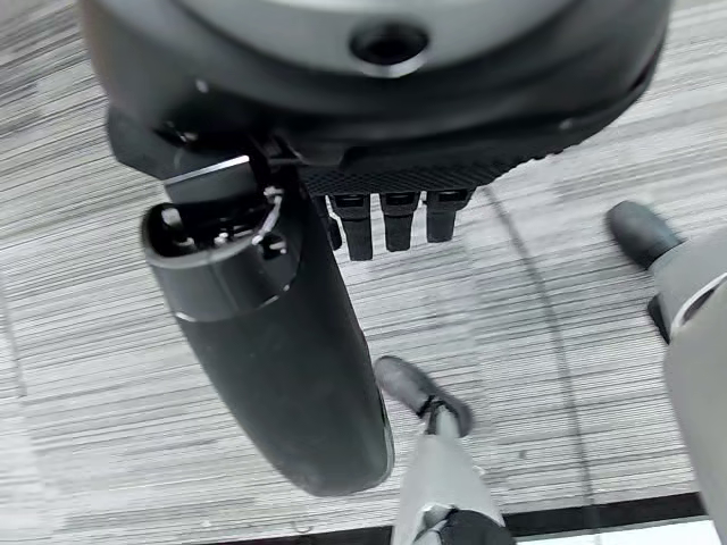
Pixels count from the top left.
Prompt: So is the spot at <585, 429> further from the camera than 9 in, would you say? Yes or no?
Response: yes

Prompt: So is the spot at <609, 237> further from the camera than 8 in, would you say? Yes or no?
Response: yes

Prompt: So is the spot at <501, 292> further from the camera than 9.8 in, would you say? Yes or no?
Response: yes

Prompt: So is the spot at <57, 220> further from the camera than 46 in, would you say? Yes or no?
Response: no

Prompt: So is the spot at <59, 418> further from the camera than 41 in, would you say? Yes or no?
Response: no

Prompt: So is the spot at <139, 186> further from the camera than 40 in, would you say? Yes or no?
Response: no

